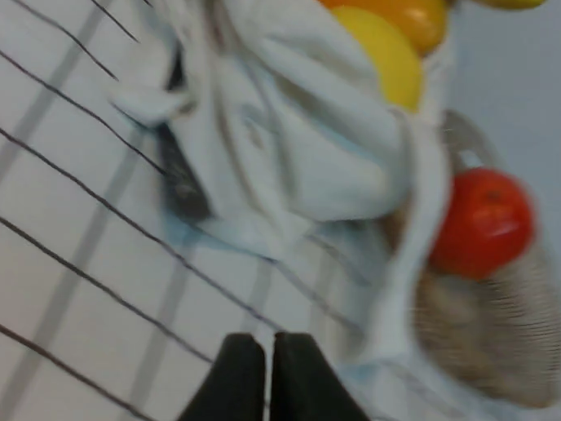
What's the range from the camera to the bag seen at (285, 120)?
37.5 cm
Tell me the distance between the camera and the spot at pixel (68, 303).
27.5 cm
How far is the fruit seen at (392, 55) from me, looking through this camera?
39.9 cm
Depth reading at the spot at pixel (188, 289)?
33.3 cm
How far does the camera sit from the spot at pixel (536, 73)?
62.2 cm
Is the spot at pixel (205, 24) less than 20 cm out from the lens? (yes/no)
no
